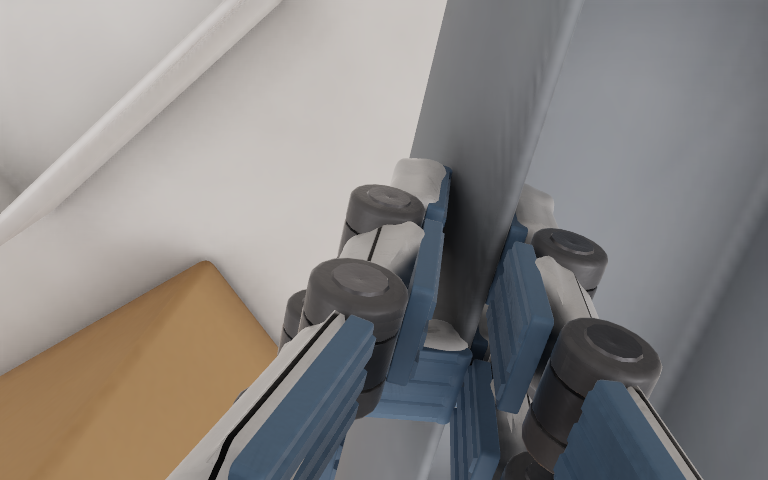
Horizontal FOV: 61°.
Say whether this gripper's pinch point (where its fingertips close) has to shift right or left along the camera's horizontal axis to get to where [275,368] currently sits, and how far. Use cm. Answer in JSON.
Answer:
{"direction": "left", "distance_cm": 2.8}

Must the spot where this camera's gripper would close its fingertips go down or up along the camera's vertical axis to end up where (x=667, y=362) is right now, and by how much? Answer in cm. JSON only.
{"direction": "down", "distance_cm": 3.5}

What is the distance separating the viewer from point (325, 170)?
464mm

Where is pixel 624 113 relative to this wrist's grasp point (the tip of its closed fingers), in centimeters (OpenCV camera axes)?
(5.8, -5.1, 4.9)

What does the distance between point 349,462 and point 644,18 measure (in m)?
0.17

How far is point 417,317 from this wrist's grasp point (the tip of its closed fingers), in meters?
0.05

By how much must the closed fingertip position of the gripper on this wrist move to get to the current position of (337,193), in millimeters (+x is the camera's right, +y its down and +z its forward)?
(-48, -46, 323)

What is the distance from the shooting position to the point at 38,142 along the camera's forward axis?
473mm

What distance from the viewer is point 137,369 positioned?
0.38 metres

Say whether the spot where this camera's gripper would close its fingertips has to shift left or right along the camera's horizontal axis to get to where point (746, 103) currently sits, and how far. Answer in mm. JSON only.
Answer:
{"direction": "right", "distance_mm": 99}

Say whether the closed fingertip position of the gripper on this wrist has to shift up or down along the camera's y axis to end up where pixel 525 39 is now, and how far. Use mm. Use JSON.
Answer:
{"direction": "up", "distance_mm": 51}

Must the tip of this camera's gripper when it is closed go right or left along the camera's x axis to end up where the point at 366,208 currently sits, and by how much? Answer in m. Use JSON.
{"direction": "left", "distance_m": 0.018}

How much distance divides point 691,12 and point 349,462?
6.89 inches

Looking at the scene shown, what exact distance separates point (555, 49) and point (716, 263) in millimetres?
155

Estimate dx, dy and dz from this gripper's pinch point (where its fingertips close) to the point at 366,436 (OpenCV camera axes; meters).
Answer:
(-0.020, 0.049, 0.056)

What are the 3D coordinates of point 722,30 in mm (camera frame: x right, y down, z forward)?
(99, -61, 191)

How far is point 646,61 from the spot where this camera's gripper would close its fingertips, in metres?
0.10

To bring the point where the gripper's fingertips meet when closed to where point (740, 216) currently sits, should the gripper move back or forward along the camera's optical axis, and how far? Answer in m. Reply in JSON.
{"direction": "forward", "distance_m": 0.077}

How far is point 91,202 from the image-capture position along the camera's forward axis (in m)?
0.49

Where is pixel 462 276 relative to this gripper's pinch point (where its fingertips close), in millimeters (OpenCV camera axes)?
(2, -5, -6)
